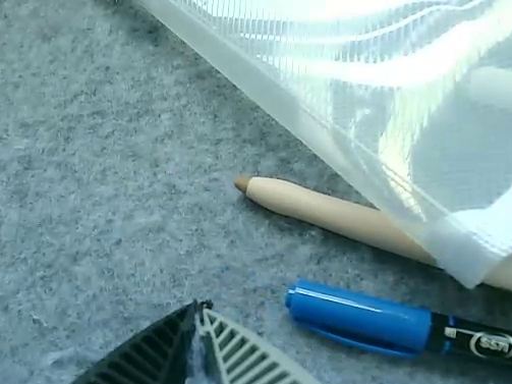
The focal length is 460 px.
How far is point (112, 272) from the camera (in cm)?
16.9
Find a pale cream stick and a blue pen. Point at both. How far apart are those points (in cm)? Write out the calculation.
Pale cream stick: at (350, 219), depth ≈ 14.9 cm
Blue pen: at (368, 323), depth ≈ 14.0 cm
Offset across the image ≈ 3.2 cm
Depth offset = 14.9 − 14.0 = 0.9 cm
Distance = √(offset across the image² + depth offset²) = √(3.2² + 0.9²) = 3.3 cm
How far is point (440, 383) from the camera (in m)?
0.137
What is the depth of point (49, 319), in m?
0.171
